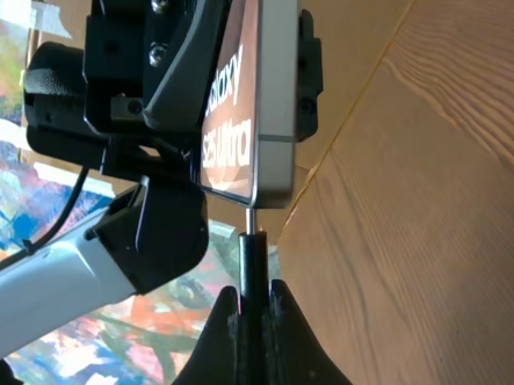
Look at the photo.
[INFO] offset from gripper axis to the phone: Right by 0.001 meters, up by 0.040 meters.
